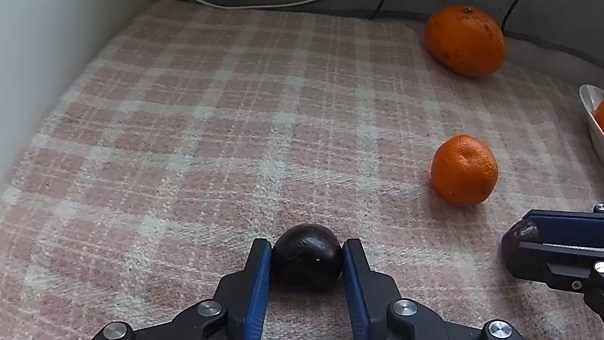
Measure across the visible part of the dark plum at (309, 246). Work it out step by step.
True span ≈ 2.4 cm
Edges: (302, 287), (314, 224)
Span in the image = √((314 - 302)² + (287 - 224)²) = 64 px
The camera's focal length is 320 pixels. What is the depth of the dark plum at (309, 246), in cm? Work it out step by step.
Depth = focal length · true span / span in the image = 320 · 2.4 / 64 = 12.0 cm
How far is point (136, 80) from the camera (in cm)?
19.0
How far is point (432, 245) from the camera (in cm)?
13.8
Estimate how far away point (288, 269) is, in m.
0.112
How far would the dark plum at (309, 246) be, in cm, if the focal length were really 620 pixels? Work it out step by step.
Depth = focal length · true span / span in the image = 620 · 2.4 / 64 = 23.2 cm
